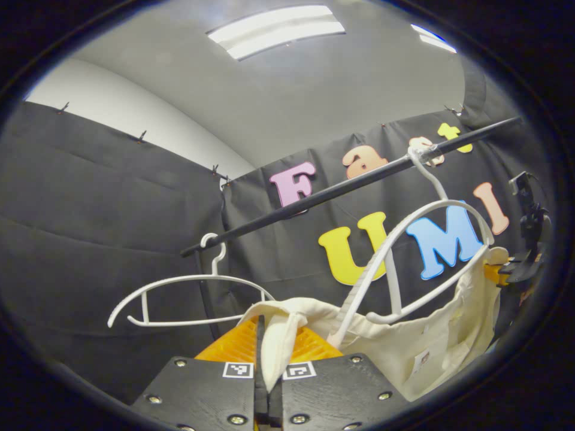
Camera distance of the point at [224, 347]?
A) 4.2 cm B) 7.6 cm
B
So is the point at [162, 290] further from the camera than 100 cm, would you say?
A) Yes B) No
B
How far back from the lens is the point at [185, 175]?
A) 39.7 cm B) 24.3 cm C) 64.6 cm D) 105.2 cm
D
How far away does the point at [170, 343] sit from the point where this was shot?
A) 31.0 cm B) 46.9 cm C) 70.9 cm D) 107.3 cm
B
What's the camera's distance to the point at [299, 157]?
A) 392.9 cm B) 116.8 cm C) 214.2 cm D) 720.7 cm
B
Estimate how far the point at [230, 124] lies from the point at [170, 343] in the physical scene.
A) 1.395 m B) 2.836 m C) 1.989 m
B
